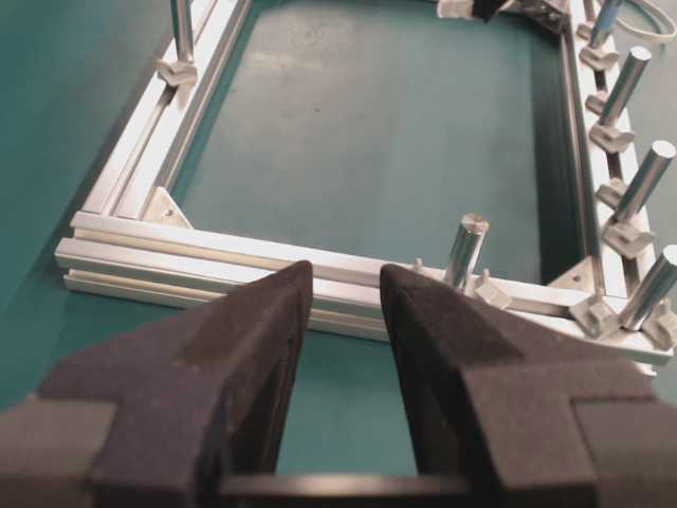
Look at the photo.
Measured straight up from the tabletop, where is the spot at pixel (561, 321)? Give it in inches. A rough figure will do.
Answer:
1
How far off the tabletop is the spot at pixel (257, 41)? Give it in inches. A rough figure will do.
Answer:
0
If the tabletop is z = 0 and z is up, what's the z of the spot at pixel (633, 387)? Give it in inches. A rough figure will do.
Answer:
9
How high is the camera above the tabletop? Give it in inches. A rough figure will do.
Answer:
12
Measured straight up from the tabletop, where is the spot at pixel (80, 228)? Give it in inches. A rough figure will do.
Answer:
1
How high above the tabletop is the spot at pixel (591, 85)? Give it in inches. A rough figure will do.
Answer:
1
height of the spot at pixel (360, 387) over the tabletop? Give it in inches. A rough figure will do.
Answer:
0
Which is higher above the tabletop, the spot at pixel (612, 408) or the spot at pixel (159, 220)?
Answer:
spot at pixel (612, 408)
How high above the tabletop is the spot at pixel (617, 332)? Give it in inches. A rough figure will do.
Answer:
1
